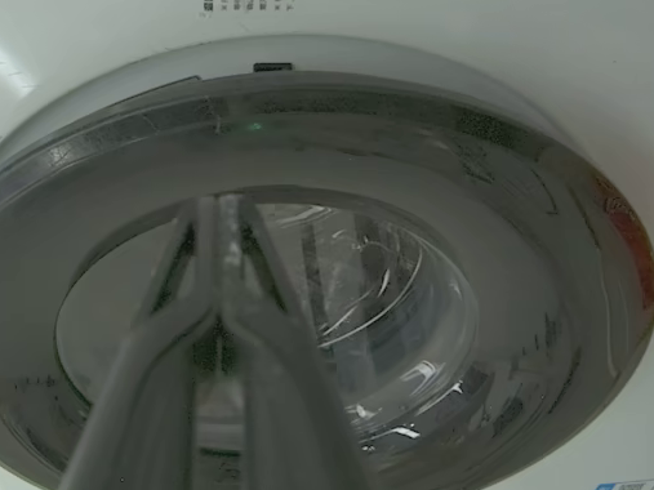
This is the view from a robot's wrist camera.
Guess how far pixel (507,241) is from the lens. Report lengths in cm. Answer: 40.3 centimeters.
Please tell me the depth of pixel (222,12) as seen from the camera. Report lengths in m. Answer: 0.314 meters.
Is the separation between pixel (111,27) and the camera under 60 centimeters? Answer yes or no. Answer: Yes.
